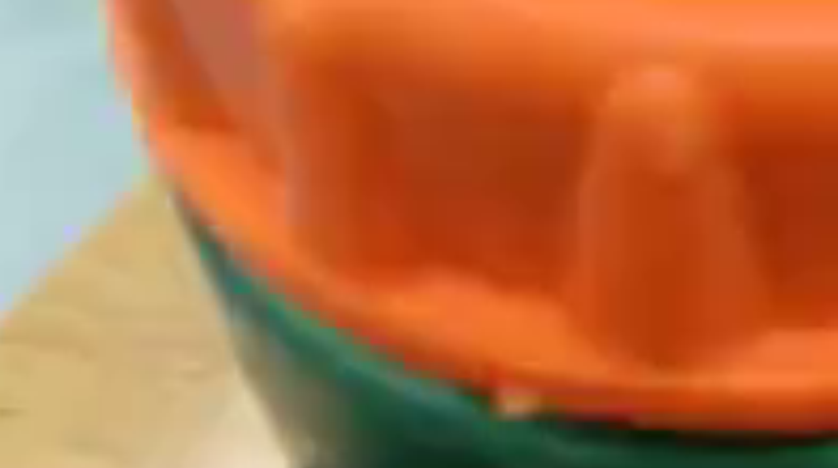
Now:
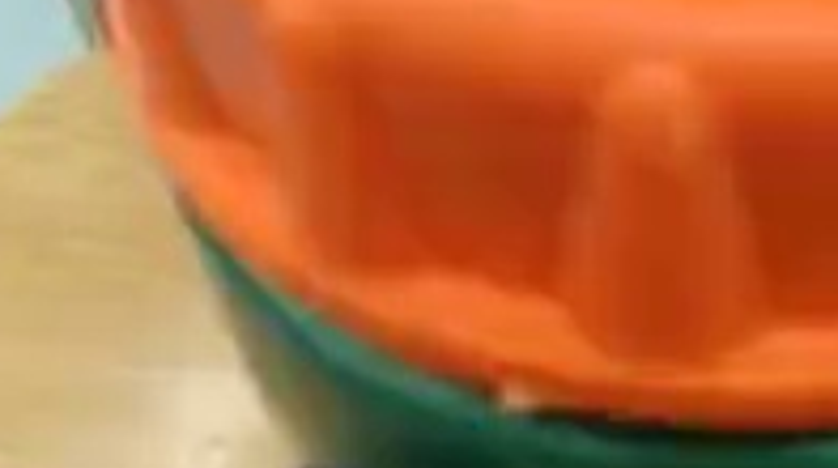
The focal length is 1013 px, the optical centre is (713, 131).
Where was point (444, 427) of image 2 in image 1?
on the gripper
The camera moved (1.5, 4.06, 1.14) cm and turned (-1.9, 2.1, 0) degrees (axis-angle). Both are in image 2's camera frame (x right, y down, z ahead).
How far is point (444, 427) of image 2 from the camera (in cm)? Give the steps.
Same point in image 1: it moves with the camera, so can't triangulate
Depth ≈ 5.5 cm
